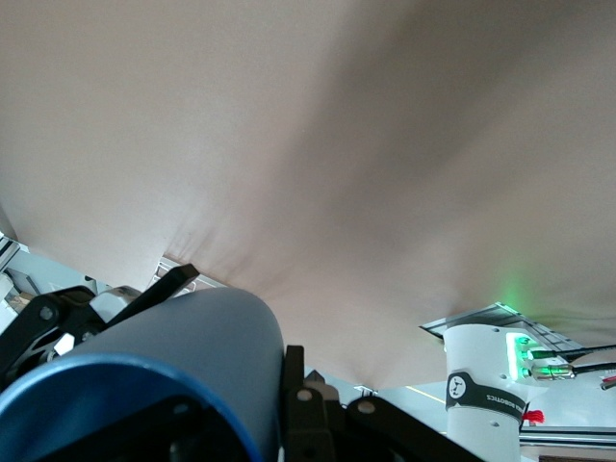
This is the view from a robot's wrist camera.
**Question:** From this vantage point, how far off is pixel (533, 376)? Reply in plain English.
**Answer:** It's about 63.4 cm away.

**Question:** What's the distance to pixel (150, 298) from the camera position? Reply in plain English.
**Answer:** Looks like 20.3 cm.

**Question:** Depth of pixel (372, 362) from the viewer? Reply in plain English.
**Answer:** I'd say 101.5 cm.

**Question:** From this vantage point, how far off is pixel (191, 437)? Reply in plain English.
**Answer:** Depth: 10.3 cm.

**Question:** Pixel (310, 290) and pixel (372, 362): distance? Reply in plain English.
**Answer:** About 39.2 cm, straight-line.

